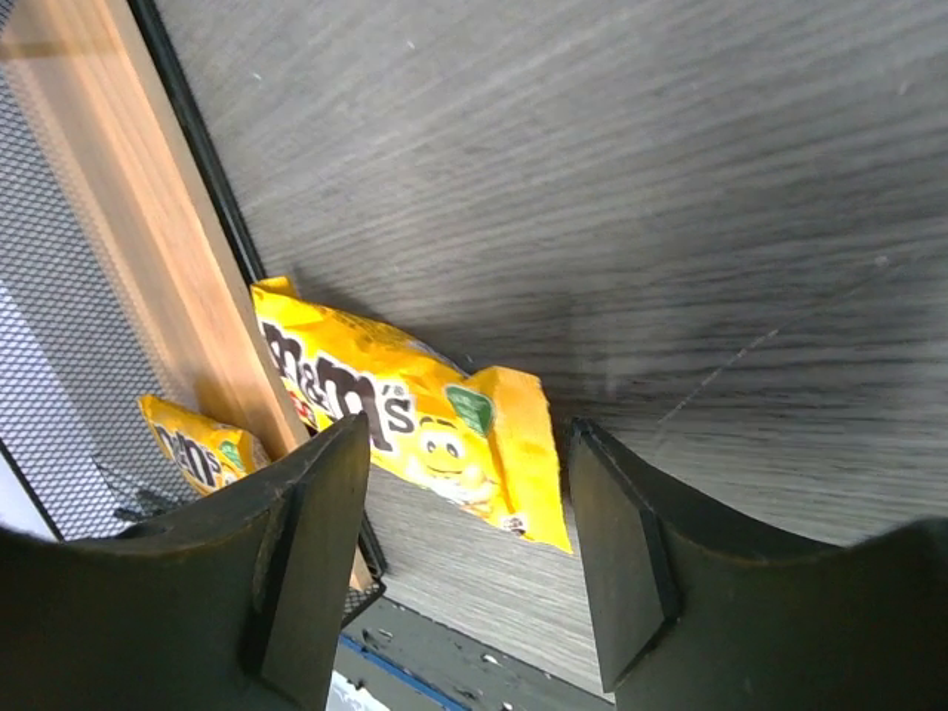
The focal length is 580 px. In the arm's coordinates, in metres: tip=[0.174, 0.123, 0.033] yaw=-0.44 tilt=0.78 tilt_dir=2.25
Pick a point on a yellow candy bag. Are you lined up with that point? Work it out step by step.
Yellow candy bag: pixel (408, 422)
Spot straight below the gripper: (465, 424)
Gap right in the image ≈ -0.019 m
Gap up in the image ≈ -0.008 m
Image right, in the arm's axes = (cos(yaw), sin(yaw)) = (cos(-0.44), sin(-0.44)) = (0.905, -0.426)
Image up, in the arm's axes = (-sin(yaw), cos(yaw)) = (0.426, 0.905)
Move = gap right * image right + gap up * image up = -0.019 * (0.905, -0.426) + (-0.008) * (0.426, 0.905) = (-0.021, 0.001) m
New position = tip + move = (0.174, 0.123) + (-0.021, 0.001) = (0.153, 0.124) m
Length of the move = sqrt((-0.021)^2 + 0.001^2) = 0.021 m
Lined up (within 0.02 m)? 0.021 >= 0.02, so no
